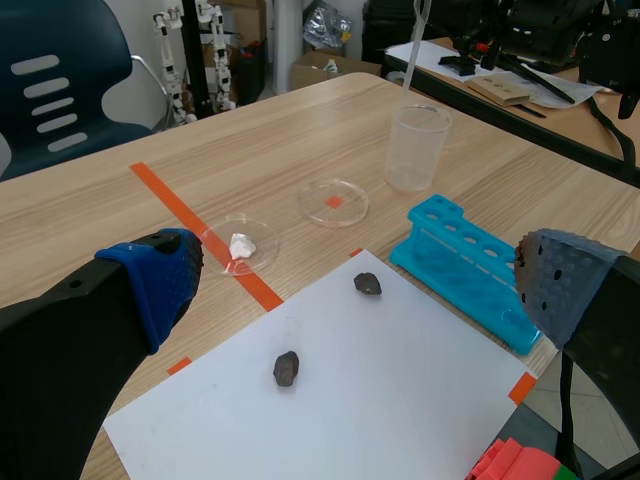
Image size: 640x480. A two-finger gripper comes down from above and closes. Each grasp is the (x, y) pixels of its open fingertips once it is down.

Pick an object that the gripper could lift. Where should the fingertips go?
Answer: [[342, 286], [390, 288]]

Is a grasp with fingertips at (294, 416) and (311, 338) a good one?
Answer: No

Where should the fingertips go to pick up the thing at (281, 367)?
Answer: [[263, 369], [310, 373]]

